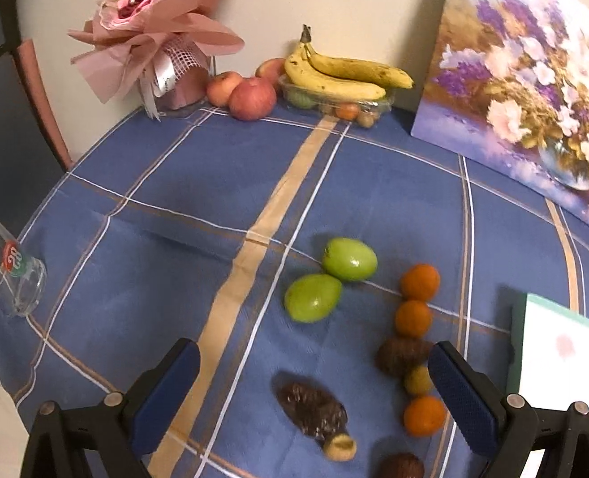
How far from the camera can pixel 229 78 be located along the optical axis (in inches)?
15.92

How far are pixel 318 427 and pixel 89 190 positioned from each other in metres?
0.431

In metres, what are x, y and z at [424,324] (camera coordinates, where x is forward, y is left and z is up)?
(0.202, -0.108, -0.070)

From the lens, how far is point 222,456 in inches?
6.34

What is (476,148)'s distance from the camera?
365 millimetres

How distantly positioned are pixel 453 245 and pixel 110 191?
45.7cm

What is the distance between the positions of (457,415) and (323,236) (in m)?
0.224

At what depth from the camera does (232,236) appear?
27.9cm

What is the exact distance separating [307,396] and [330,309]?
74mm

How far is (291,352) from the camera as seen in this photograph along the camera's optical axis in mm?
215

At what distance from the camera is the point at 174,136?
0.395 metres

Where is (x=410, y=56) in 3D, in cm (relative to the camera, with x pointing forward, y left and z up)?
(37.2, -19.5, 32.6)

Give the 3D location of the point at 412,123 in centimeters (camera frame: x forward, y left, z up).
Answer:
(43.1, -20.8, 21.3)

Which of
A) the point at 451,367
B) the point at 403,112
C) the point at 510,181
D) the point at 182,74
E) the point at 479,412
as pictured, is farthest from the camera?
the point at 403,112

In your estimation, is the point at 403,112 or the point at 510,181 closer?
the point at 510,181

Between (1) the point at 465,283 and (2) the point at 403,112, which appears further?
(2) the point at 403,112

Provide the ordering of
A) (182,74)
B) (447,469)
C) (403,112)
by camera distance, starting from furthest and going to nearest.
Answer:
(403,112) → (182,74) → (447,469)

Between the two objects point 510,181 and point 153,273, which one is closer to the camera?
point 153,273

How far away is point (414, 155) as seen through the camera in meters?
0.369

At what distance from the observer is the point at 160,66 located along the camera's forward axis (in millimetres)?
304

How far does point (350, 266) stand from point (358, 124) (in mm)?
276

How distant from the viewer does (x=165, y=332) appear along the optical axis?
0.221 metres

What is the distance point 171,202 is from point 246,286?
15.1cm
